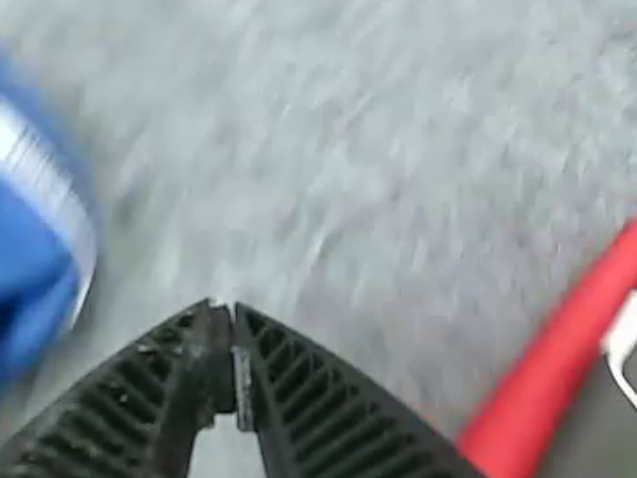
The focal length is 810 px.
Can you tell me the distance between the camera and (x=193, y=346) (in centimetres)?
12.0

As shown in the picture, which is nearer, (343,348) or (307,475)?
(307,475)

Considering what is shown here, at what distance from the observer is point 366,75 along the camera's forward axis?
226 millimetres

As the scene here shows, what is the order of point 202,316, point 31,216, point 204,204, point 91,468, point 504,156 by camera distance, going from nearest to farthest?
point 91,468 → point 202,316 → point 31,216 → point 204,204 → point 504,156

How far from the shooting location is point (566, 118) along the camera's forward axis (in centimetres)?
25.0

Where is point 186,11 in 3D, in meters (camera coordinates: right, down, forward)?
(-0.034, -0.059, 0.207)

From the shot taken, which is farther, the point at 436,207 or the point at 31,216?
the point at 436,207

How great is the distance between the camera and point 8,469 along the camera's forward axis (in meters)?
0.093

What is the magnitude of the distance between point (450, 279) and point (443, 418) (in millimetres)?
38

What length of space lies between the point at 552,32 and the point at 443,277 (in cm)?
8.5

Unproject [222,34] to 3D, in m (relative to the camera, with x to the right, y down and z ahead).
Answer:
(-0.025, -0.054, 0.211)

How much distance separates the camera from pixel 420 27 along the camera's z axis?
233 millimetres

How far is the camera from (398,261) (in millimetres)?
224

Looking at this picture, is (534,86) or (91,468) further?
(534,86)

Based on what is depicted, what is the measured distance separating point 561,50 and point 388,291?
95mm

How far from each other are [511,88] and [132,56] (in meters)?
0.112

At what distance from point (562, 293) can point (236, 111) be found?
0.363 feet

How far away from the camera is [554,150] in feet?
0.811

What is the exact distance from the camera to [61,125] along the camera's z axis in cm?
19.3

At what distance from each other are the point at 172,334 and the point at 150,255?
0.261ft

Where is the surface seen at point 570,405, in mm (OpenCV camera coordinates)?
(65, 43, 215)

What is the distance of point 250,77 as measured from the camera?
0.213m

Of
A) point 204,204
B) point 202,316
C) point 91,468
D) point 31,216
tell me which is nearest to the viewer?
point 91,468
